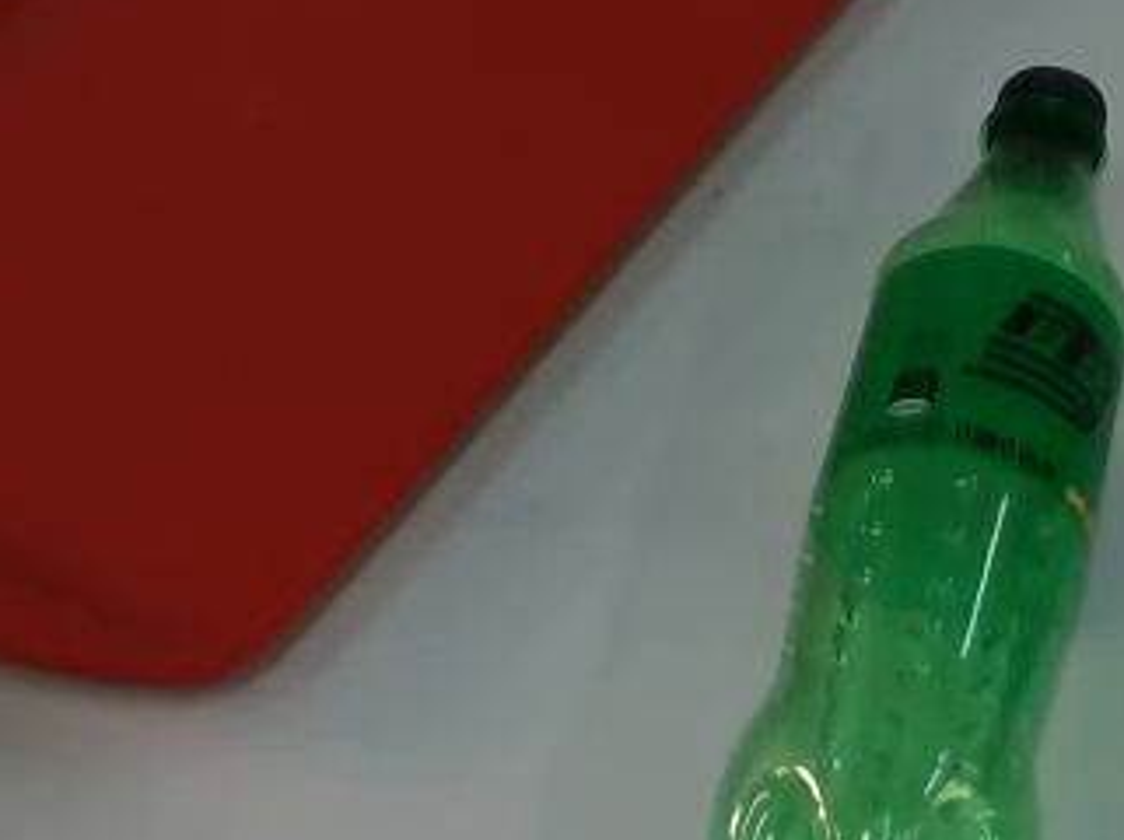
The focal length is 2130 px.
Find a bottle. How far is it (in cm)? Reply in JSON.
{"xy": [877, 803], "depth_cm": 40.1}
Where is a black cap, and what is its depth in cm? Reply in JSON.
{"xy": [1048, 103], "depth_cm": 53.1}
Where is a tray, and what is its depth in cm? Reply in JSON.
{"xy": [190, 180], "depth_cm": 58.3}
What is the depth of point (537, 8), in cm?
62.5
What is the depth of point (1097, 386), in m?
0.465
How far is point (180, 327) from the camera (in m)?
0.547
